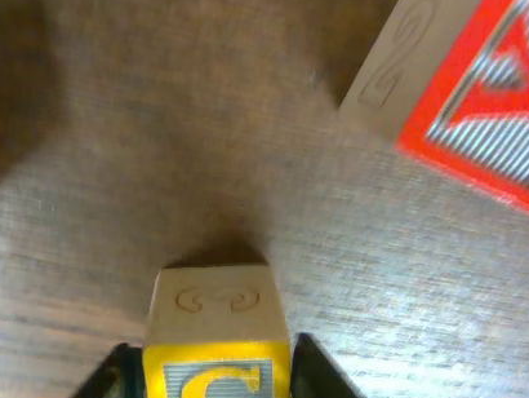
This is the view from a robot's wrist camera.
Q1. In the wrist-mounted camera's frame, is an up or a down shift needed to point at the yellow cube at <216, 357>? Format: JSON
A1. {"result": "up"}

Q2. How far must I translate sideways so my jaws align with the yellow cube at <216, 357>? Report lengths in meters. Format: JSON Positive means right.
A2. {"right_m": 0.004}

